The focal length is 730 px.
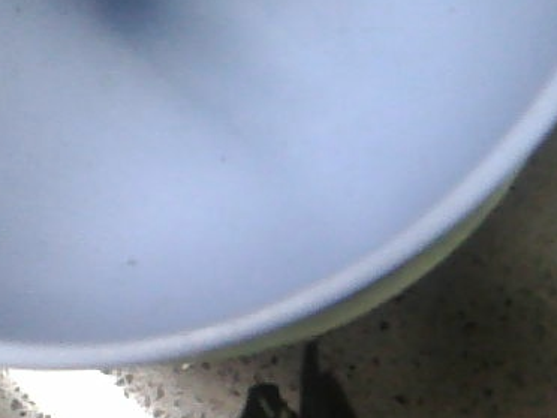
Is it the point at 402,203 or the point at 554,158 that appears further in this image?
the point at 554,158

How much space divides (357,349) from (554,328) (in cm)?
4.2

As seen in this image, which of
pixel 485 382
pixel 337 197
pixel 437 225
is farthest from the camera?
pixel 485 382

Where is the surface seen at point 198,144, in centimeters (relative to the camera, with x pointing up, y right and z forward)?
(1.3, -1.6, 15.0)

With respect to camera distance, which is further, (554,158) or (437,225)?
(554,158)

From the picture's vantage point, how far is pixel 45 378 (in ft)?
0.529

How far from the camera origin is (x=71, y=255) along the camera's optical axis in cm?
12.4

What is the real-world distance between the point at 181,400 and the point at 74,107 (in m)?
0.065

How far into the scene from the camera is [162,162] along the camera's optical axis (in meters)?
0.146

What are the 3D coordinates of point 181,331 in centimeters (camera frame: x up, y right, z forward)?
(-1.8, -1.4, 10.5)

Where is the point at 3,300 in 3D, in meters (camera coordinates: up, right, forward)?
(-0.014, -0.041, 0.112)

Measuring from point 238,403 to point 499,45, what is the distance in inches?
3.51

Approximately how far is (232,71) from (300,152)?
1.08 inches

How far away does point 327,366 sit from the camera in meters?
0.157

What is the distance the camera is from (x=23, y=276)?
0.117m

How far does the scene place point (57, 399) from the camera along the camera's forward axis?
159mm

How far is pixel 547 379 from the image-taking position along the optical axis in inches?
5.97

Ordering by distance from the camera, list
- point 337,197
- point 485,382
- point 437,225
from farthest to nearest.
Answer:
point 485,382
point 337,197
point 437,225

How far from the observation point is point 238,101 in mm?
156

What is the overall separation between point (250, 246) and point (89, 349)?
33mm

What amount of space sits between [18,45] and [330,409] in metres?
0.098

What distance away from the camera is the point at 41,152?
14.0cm
